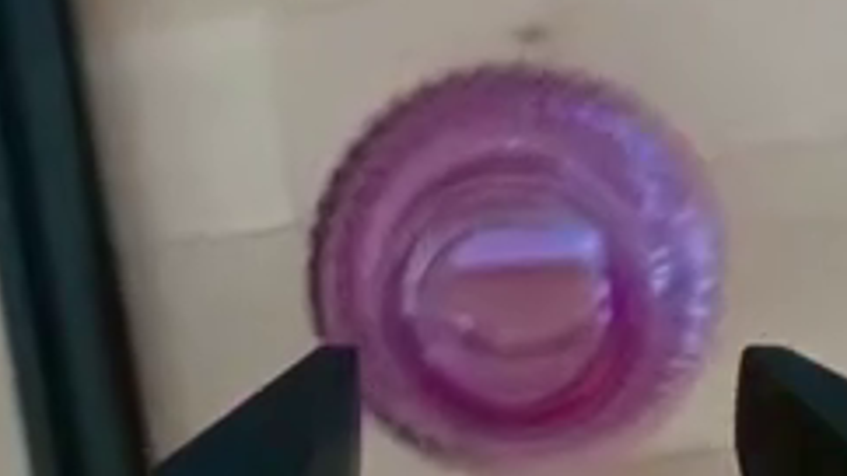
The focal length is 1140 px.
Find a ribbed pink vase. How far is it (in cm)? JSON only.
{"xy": [519, 215], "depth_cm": 13.5}
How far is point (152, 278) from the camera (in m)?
0.25
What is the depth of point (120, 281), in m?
0.25
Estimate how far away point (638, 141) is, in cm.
14.6
